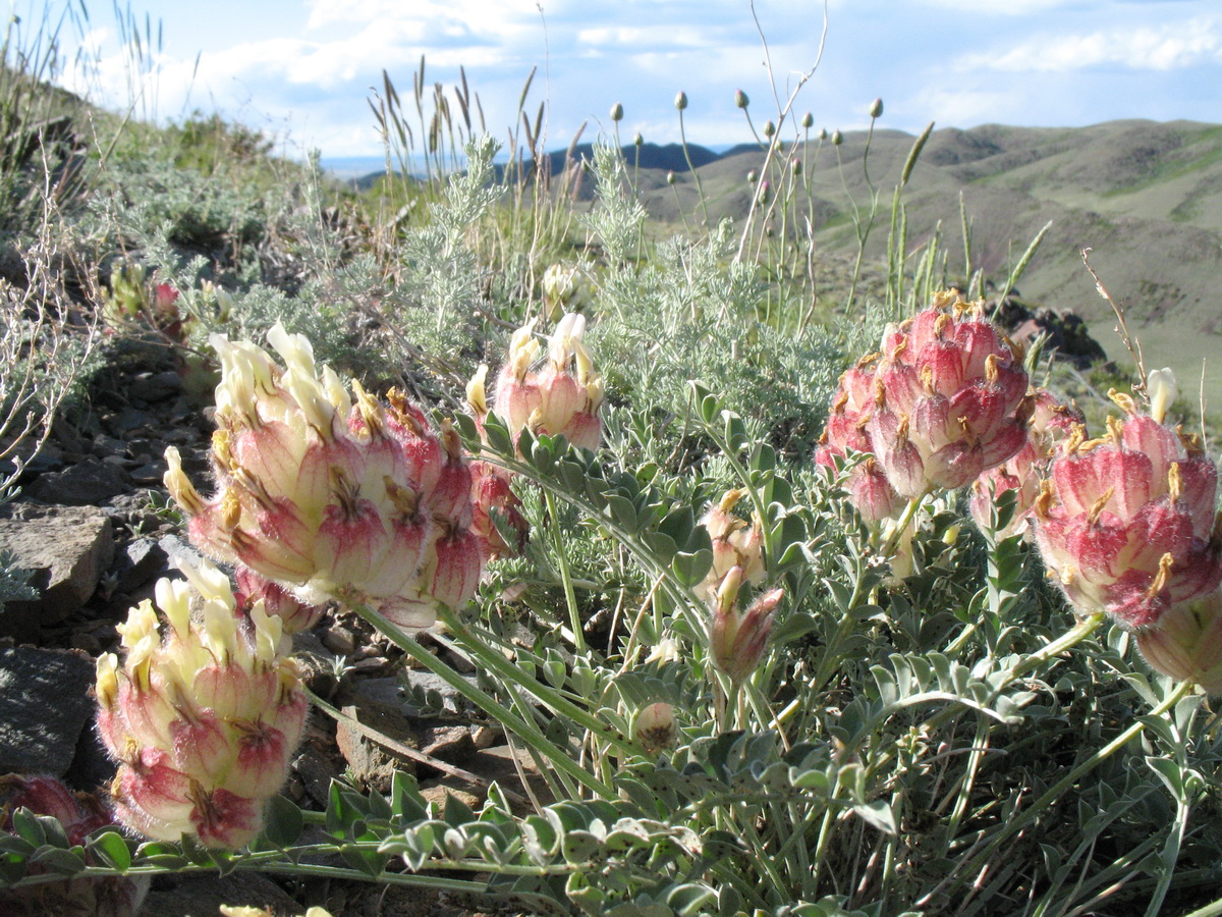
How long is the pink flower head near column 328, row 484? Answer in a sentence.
Along its longest axis, the pink flower head near column 328, row 484 measures 0.056 metres.
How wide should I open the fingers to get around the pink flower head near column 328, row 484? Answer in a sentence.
The width of the pink flower head near column 328, row 484 is 0.040 metres.
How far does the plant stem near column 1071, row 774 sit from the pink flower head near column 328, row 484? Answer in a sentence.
The direct distance between the pink flower head near column 328, row 484 and the plant stem near column 1071, row 774 works out to 0.154 metres.
